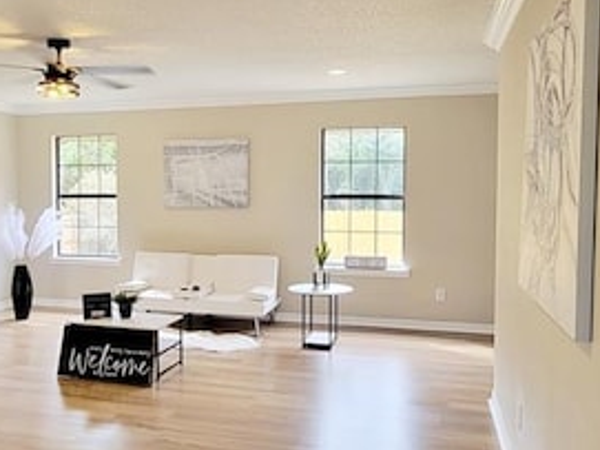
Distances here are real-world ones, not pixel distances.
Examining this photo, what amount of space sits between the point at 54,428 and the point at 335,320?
3.33 metres

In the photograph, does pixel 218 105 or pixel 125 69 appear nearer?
pixel 125 69

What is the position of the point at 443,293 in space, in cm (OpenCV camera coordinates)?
(131, 63, 654)

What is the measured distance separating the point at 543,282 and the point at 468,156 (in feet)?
13.7

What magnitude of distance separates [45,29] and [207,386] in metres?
2.47

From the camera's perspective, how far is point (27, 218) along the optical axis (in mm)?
7471

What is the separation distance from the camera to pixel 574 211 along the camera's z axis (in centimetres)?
189

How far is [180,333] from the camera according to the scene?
17.3 feet

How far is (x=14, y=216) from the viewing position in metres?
6.87

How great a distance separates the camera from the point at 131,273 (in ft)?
23.5

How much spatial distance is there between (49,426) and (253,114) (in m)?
3.86

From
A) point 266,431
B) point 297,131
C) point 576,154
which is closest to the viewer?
point 576,154

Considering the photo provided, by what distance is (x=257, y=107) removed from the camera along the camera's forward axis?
22.2 feet

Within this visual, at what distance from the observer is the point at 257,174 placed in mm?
6818

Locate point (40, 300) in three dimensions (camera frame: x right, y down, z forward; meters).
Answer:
(-2.92, 0.85, 7.50)

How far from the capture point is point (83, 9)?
3319 millimetres

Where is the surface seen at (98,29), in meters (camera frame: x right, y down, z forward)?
(-1.14, -1.10, 3.74)

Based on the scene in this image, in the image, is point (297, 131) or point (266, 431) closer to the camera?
point (266, 431)

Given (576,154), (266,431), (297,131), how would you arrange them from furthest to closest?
(297,131), (266,431), (576,154)

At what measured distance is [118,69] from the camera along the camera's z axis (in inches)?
163

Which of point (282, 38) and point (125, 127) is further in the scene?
point (125, 127)

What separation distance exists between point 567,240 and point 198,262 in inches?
205

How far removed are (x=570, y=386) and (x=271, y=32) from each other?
2553 millimetres
